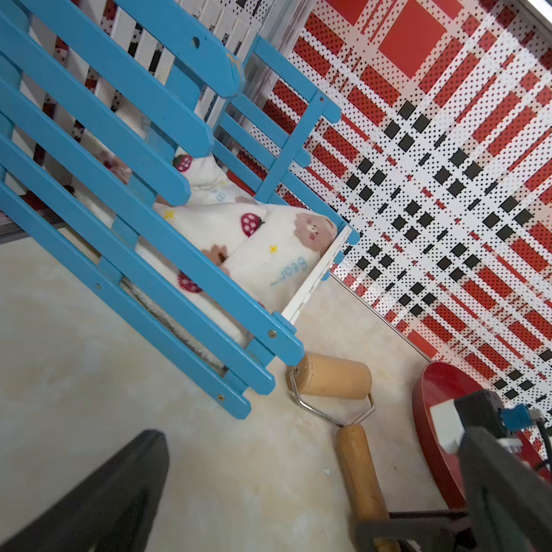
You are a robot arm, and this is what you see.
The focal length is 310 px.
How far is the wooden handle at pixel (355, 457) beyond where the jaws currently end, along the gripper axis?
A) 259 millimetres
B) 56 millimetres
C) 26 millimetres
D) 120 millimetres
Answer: D
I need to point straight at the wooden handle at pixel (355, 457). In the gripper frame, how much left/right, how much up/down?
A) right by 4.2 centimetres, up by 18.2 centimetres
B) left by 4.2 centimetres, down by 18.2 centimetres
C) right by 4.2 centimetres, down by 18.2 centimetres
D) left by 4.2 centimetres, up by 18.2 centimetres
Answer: C
